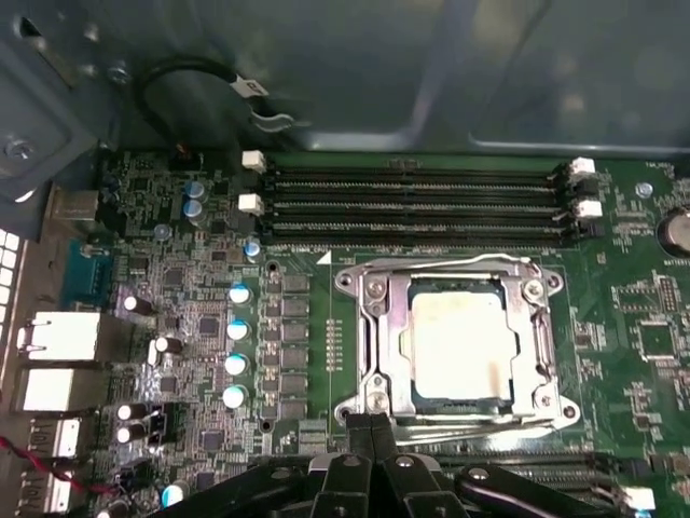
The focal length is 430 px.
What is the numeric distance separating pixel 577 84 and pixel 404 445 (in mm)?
155

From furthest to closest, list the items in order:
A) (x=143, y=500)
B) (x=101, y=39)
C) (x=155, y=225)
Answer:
(x=155, y=225) > (x=143, y=500) > (x=101, y=39)

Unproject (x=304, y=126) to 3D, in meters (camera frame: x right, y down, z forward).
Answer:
(-0.017, -0.062, 0.193)

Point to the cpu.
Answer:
[458,346]

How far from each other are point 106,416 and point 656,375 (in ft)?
0.763

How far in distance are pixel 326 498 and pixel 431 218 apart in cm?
13.4

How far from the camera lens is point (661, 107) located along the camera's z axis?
17.4cm

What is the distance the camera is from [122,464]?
165 millimetres

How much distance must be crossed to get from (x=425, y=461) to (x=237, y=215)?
127 millimetres

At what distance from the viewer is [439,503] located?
88 millimetres

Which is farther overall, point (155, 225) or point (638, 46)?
point (155, 225)

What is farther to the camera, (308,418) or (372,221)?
(372,221)

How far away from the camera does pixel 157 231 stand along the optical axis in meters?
0.189

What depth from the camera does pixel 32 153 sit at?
0.424ft

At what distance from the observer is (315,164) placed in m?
0.201

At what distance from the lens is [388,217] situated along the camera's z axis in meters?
0.194

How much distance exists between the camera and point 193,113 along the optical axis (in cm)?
17.6

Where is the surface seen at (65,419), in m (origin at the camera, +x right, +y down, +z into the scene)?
(-0.102, 0.057, 0.155)
